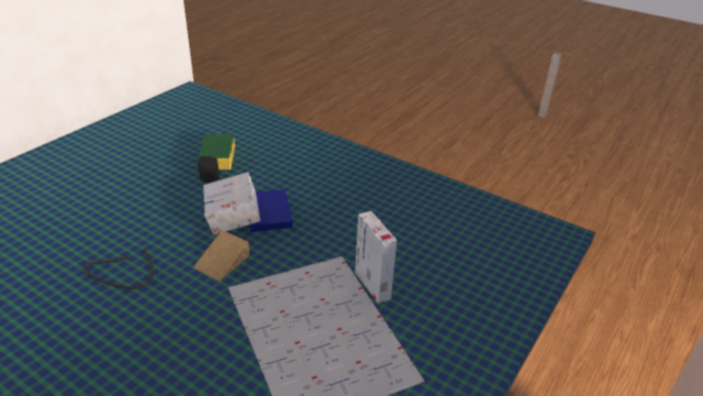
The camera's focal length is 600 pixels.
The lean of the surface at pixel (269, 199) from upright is 90°.
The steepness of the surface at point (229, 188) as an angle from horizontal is 13°.
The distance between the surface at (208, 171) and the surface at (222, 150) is 8.0 centimetres.
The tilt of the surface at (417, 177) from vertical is 90°.
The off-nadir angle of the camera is 55°.
